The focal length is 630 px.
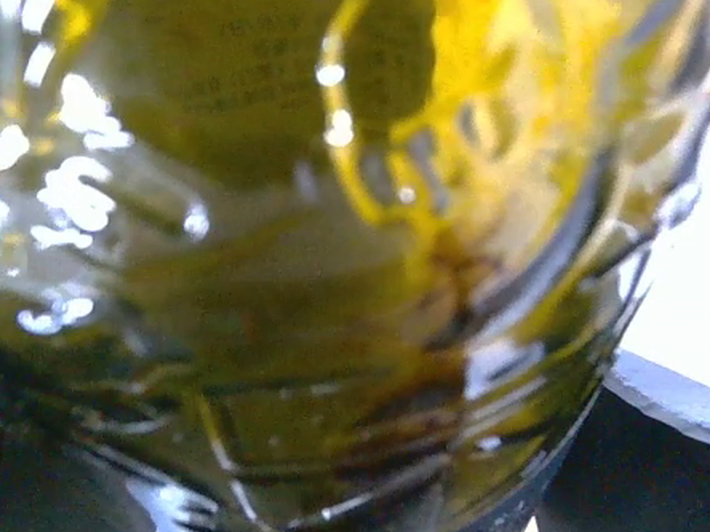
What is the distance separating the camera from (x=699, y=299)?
317 millimetres

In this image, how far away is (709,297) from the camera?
0.32m

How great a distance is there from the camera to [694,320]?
0.32 metres

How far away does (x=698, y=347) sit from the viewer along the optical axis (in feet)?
1.04

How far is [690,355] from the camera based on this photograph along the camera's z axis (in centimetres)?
32.0
